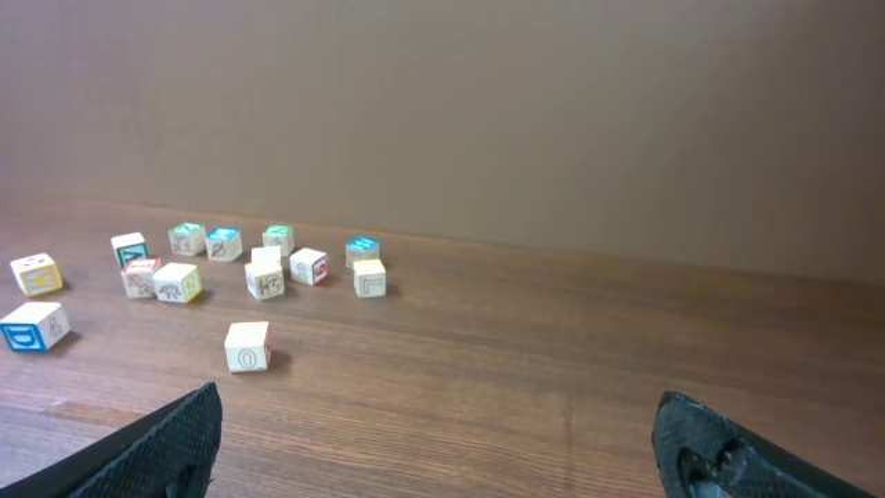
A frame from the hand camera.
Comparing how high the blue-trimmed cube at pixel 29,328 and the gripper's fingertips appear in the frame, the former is higher.
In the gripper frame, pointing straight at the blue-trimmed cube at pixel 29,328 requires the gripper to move down.
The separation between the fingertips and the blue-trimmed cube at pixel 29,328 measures 44 centimeters.
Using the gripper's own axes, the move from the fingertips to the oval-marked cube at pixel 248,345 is 15 centimeters left, 15 centimeters down and 22 centimeters forward.
